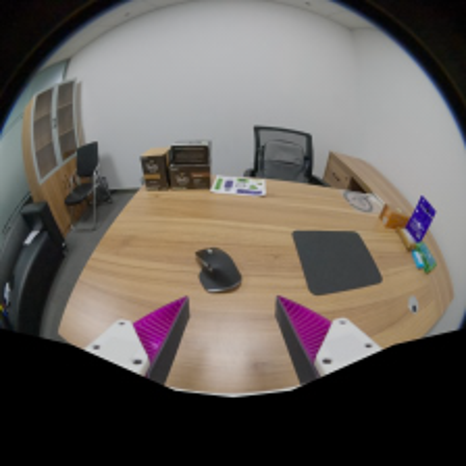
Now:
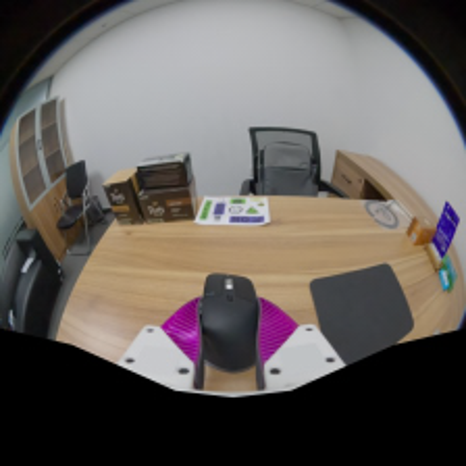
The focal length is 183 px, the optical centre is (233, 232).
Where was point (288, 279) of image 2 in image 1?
[276, 228]
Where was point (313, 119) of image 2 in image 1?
[311, 122]
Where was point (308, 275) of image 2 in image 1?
[291, 228]
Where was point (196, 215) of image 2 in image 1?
[211, 186]
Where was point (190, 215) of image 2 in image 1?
[207, 185]
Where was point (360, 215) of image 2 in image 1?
[339, 199]
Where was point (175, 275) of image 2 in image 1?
[197, 221]
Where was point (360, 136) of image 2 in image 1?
[355, 141]
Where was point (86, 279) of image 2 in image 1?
[118, 226]
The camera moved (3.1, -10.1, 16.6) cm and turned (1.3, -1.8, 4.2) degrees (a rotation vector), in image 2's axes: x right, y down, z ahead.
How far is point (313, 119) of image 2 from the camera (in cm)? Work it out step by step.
Same point in image 1: (311, 122)
Lens distortion: too large to triangulate
Estimated depth ≈ 126.0 cm
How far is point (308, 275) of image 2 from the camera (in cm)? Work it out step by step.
Same point in image 1: (291, 228)
Lens distortion: too large to triangulate
Estimated depth ≈ 34.2 cm
